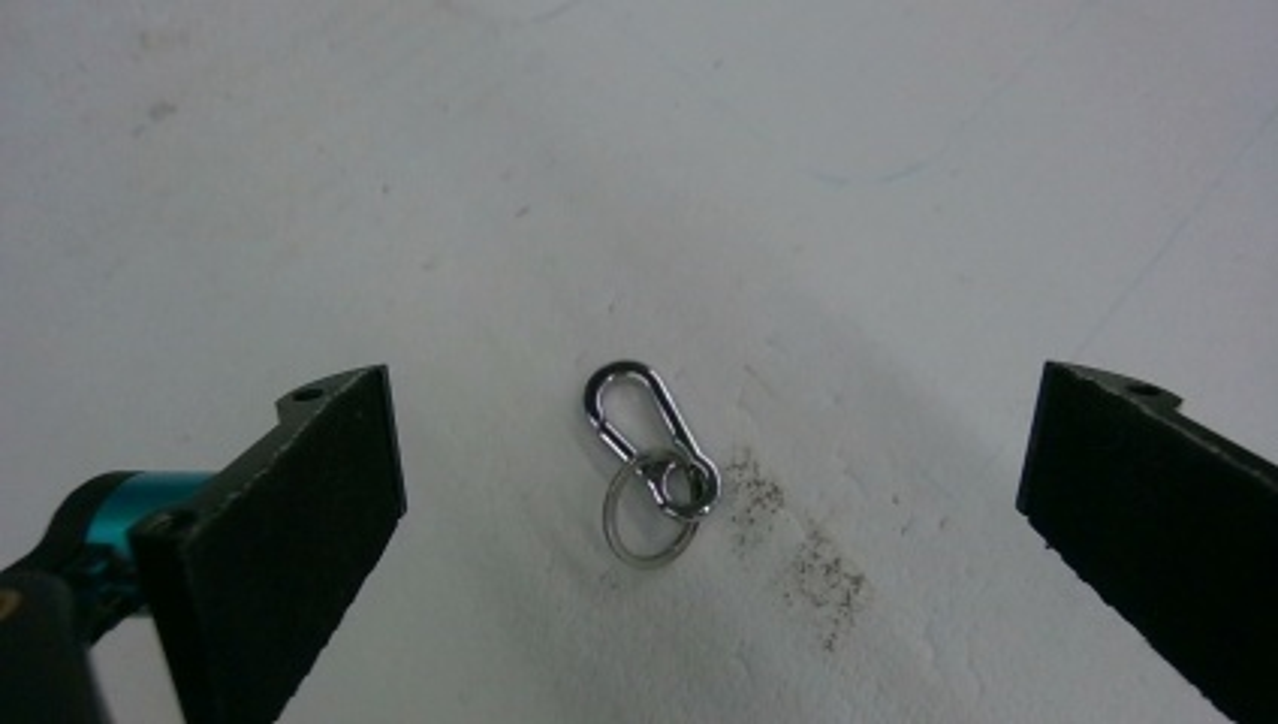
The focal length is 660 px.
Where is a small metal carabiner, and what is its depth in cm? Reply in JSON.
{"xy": [688, 511], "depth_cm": 17.0}
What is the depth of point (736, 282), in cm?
19.6
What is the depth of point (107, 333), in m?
0.187
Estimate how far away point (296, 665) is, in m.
0.072
